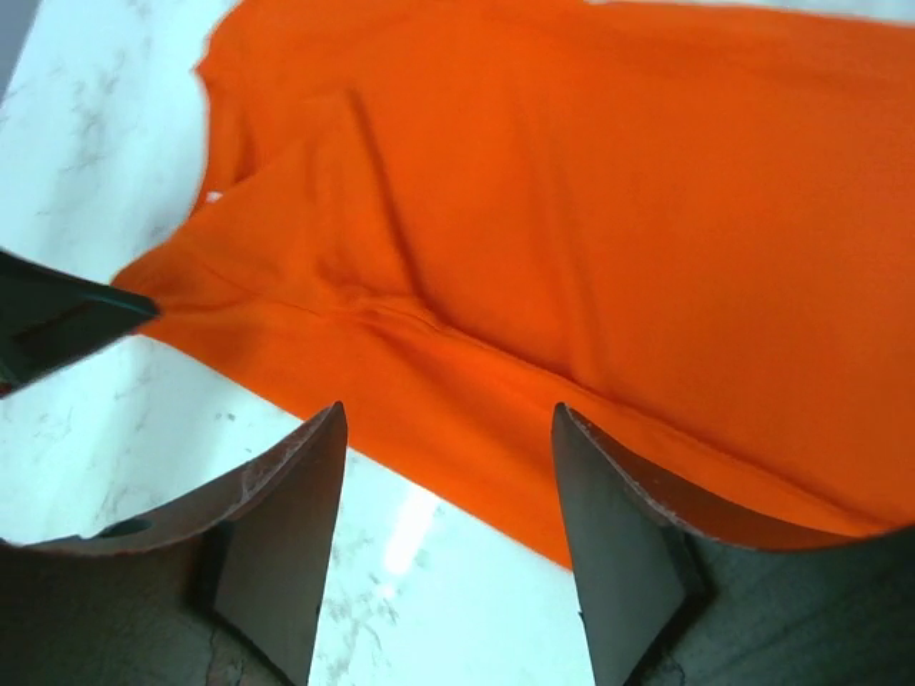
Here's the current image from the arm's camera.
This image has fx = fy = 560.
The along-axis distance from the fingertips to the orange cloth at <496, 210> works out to 19.7 centimetres.
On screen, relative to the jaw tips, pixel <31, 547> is lower.
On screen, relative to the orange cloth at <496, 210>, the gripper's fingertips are lower.
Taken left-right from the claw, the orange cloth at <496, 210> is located 2.8 centimetres right.
